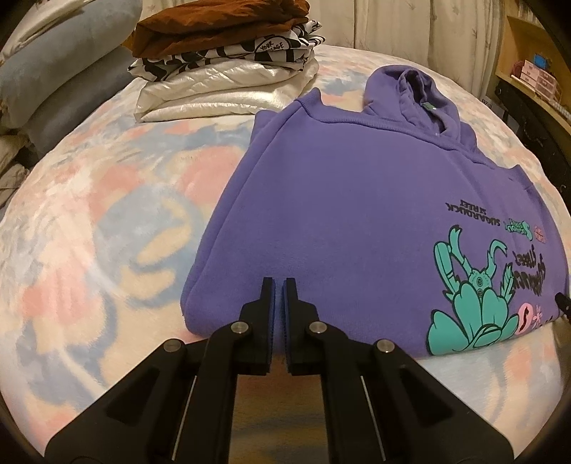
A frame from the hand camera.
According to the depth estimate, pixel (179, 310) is 4.9 inches from the camera.
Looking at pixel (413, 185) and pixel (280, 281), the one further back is pixel (413, 185).
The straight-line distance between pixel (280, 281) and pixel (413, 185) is 5.8 inches.
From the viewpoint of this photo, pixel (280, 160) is 7.3 inches away.
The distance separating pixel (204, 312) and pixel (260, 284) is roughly 1.5 inches.
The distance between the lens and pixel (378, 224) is 5.9 inches.
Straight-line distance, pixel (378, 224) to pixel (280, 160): 3.8 inches.
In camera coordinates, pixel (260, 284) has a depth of 5.0 inches.
